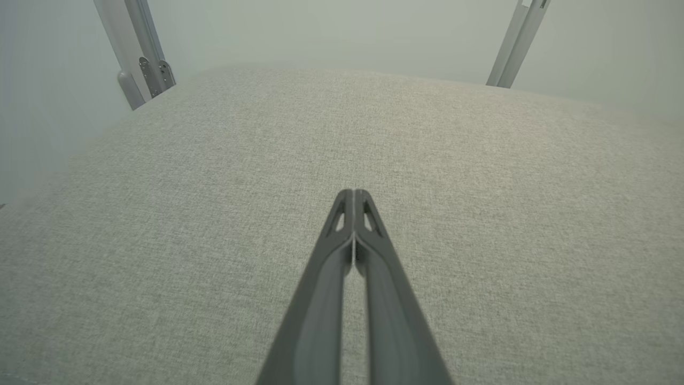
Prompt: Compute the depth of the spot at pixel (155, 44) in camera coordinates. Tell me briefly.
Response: Relative to the camera, the spot at pixel (155, 44) sits at a depth of 30.2 inches.

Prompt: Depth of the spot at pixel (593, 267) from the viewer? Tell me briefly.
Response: From the lens, the spot at pixel (593, 267) is about 6.9 inches away.

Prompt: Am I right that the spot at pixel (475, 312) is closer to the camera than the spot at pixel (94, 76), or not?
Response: yes

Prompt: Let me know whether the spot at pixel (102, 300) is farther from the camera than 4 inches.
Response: yes

